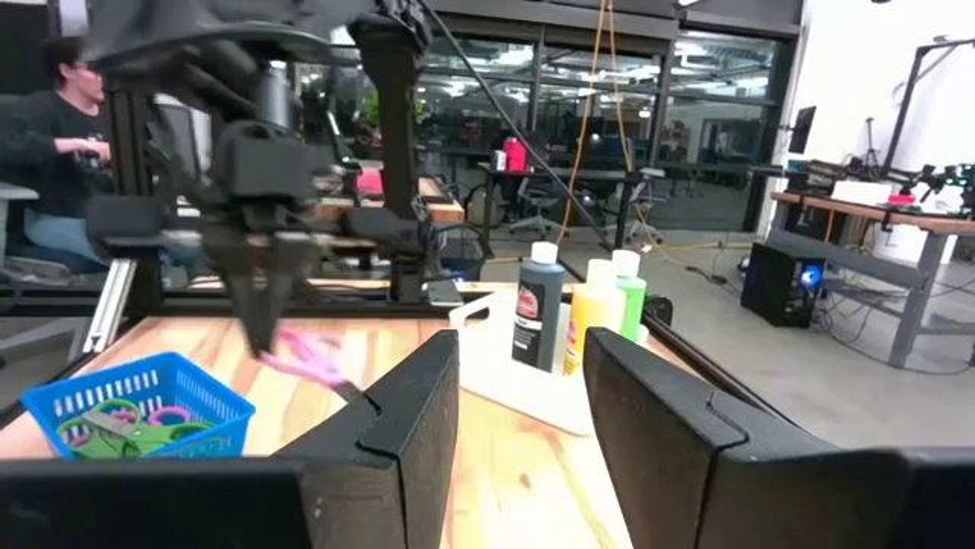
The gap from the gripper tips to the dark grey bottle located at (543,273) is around 0.430 m.
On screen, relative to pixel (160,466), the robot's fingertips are higher.
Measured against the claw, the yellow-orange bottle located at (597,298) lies right.
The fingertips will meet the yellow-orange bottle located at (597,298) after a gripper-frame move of 0.092 m to the right, 0.124 m down and 0.320 m forward.
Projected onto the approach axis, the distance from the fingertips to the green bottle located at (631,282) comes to 0.377 m.
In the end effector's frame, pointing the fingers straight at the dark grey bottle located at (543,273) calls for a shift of 0.051 m to the right and 0.133 m down.
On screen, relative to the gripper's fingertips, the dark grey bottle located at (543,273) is higher.
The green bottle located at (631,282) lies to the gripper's right.
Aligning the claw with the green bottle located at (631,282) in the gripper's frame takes 0.139 m to the right and 0.131 m down.
